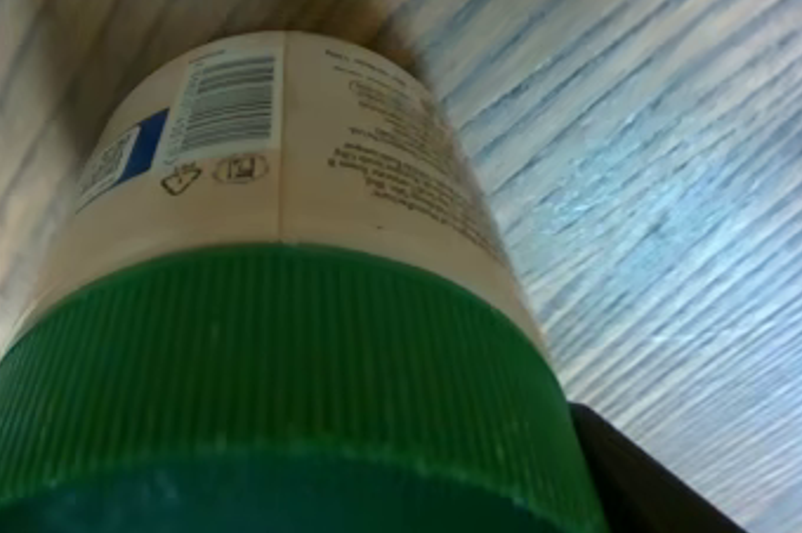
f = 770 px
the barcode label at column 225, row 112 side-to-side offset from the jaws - left 0.009 m
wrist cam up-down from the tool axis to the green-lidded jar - up 0.030 m
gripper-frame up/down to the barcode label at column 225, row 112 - up 0.036 m
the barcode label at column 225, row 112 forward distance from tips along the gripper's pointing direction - 0.022 m
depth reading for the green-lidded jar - 0.057 m
